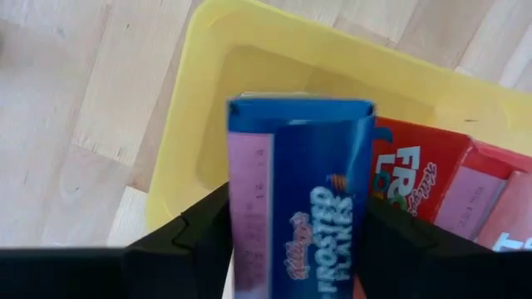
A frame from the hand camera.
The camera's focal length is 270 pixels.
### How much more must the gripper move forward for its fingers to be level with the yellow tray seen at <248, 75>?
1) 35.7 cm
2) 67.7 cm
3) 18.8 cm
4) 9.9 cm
4

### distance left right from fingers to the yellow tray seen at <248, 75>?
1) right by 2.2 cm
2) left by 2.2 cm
2

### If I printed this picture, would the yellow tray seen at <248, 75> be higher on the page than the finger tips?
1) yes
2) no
1

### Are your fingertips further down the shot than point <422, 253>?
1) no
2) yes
1

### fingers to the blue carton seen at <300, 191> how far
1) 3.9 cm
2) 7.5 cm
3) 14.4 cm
1

